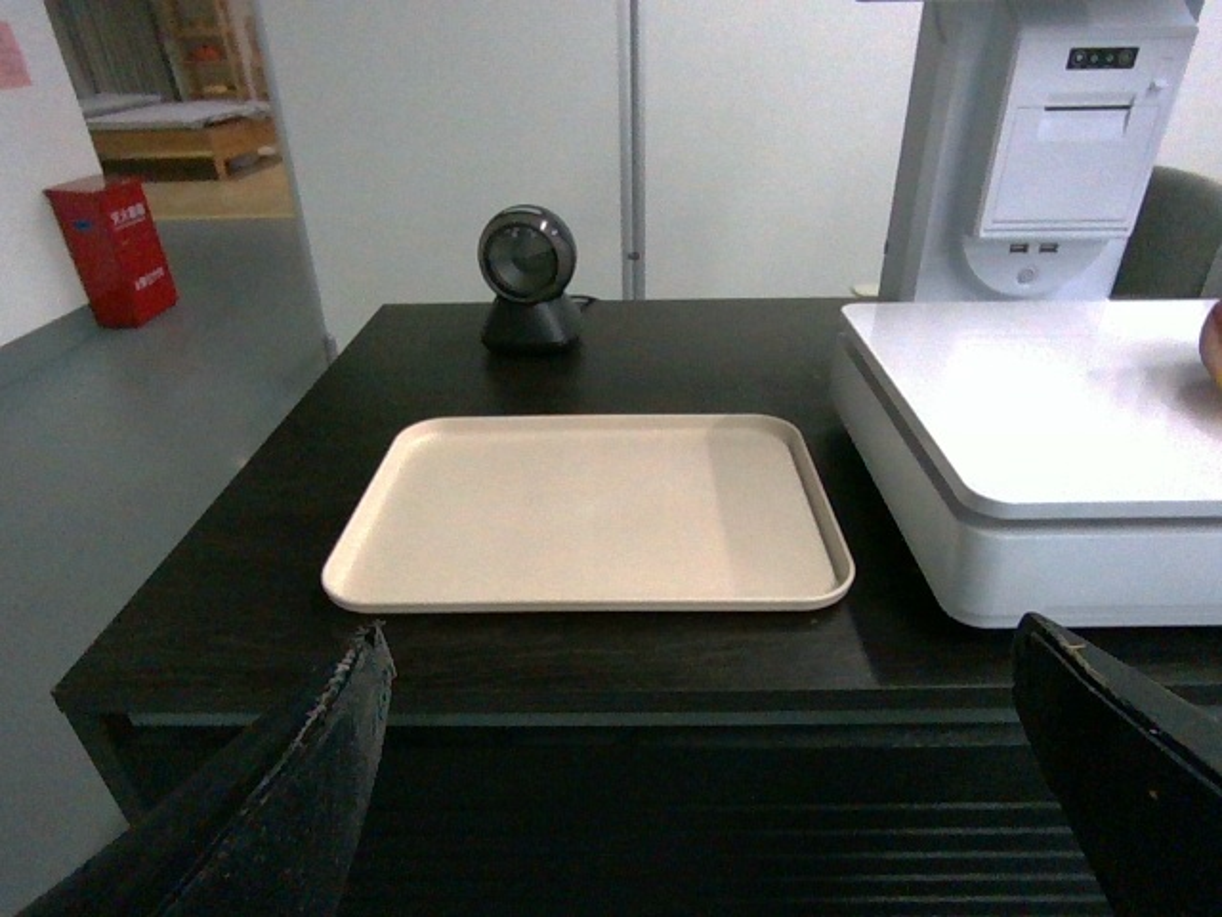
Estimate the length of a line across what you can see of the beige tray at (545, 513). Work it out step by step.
Physical span ≈ 30.3 cm
Opposite edges: (351, 516), (828, 511)
Span in pixels = √((828 - 351)² + (516 - 511)²) = 477 px
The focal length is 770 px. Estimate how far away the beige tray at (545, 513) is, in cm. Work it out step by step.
Depth = focal length · physical span / span in pixels = 770 · 30.3 / 477 = 48.9 cm
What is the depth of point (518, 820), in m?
0.407
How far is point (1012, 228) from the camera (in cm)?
60.2
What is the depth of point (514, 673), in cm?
39.0
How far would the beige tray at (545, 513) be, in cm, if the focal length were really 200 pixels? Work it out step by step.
Depth = focal length · physical span / span in pixels = 200 · 30.3 / 477 = 12.7 cm
